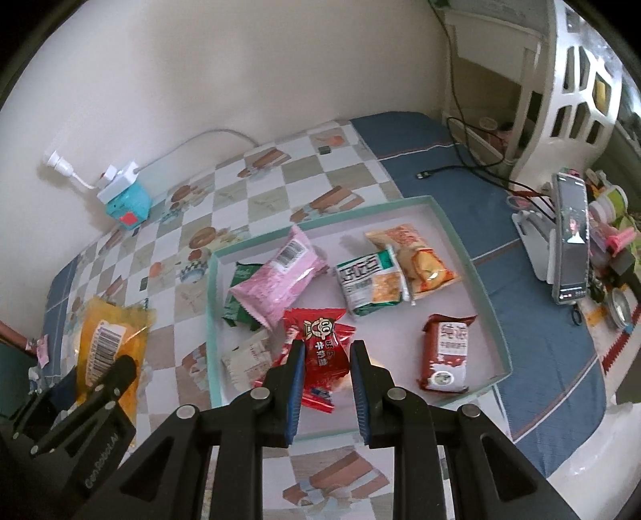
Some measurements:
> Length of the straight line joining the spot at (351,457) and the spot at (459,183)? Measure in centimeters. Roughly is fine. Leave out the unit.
39
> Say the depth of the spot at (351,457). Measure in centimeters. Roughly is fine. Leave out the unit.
19
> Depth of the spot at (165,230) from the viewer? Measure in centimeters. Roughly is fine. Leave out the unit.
39
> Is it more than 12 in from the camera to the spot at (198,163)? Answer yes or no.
Yes
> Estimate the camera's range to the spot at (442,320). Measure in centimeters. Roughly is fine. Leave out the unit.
21
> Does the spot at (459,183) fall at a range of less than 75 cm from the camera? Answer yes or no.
Yes
